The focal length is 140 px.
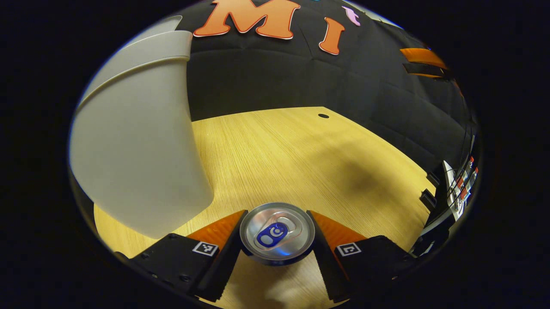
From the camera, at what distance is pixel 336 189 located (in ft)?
0.94

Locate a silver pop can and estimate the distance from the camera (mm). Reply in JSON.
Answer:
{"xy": [277, 234], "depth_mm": 100}

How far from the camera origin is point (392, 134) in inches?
31.33

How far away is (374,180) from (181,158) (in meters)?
0.44

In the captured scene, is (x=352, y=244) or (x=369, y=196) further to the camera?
(x=369, y=196)

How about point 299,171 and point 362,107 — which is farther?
point 362,107

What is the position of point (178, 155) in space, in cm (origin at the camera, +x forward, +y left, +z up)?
(15.2, 12.9, 0.7)

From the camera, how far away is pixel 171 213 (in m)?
0.17

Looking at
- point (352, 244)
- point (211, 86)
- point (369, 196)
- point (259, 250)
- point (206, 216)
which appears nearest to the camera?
point (352, 244)

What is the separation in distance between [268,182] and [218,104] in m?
0.45

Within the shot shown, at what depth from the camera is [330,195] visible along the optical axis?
271 mm

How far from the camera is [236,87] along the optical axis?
18.87 inches

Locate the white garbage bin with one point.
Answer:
[137,146]

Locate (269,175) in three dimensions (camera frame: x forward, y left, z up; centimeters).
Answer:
(31.5, 1.4, -4.2)

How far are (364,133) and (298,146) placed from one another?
38.9 centimetres

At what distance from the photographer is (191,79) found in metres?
0.35

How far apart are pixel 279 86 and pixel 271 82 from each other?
52 millimetres

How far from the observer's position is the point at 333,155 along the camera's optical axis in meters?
0.40

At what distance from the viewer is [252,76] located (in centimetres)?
46.2
